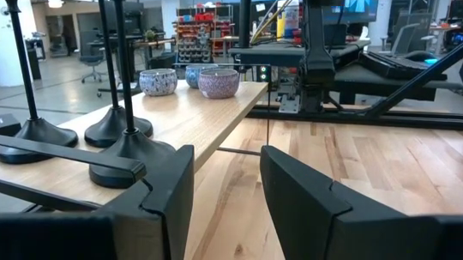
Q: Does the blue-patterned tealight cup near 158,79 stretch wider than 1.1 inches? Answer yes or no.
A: Yes
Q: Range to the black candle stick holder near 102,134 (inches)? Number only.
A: 11.6
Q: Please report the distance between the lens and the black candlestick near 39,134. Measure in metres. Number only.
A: 0.277
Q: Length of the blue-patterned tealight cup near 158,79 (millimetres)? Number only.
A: 65
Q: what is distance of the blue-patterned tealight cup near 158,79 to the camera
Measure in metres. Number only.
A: 0.471
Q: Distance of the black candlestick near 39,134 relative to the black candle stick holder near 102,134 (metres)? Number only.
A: 0.060
